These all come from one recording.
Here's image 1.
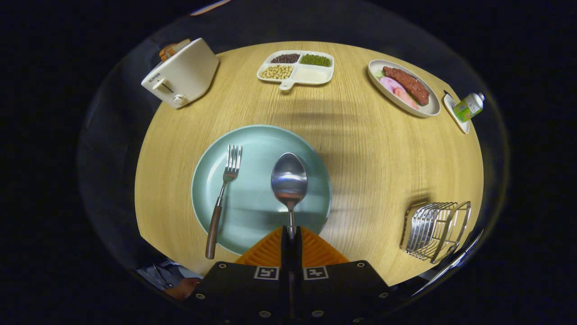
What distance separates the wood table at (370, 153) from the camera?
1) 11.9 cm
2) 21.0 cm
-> 2
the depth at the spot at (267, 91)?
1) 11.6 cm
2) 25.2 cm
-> 2
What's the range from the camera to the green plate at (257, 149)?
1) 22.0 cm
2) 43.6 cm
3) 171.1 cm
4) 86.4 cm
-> 1
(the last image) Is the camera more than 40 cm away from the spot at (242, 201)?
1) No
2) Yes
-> 1
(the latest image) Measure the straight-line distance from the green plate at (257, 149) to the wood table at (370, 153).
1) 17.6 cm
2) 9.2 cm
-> 1
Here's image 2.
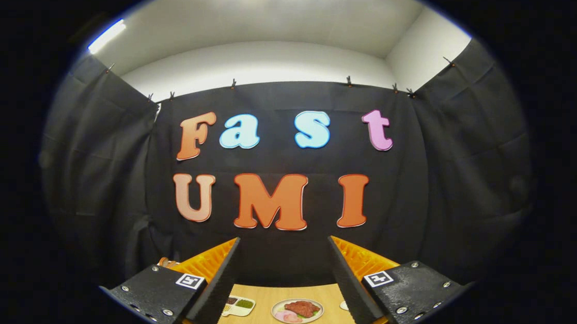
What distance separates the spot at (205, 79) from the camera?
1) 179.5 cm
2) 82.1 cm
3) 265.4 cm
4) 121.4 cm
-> 4
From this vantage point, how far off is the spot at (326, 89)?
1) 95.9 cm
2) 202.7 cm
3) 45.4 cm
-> 1
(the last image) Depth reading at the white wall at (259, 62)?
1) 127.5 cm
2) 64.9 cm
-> 1
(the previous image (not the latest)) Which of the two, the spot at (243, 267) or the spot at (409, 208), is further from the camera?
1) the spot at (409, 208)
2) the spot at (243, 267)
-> 1
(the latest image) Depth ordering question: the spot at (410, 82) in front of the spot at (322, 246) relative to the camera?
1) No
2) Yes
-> 1
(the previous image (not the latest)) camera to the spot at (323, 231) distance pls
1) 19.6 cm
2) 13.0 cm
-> 1
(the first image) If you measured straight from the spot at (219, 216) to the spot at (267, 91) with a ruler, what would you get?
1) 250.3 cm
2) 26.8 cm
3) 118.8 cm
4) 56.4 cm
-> 2
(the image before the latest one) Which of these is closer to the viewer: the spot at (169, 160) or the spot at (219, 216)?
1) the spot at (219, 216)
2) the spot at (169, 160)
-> 1
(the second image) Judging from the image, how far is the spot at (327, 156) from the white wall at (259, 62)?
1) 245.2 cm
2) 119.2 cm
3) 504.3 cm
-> 2
